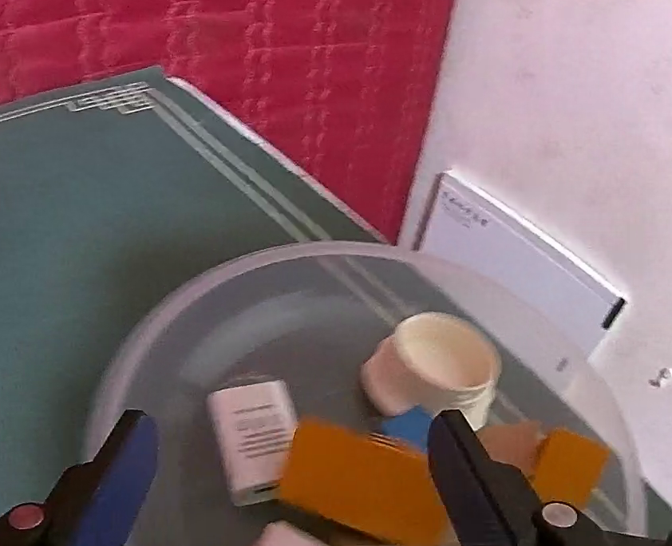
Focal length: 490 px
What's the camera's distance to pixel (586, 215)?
I'd say 28.1in.

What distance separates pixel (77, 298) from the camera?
That's 9.1in.

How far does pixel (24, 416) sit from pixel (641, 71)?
Close to 30.5in.

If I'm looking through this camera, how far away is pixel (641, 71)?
The depth is 22.1in.

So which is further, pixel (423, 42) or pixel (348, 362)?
Pixel (423, 42), by depth.

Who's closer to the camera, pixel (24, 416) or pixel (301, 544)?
Pixel (301, 544) is closer.

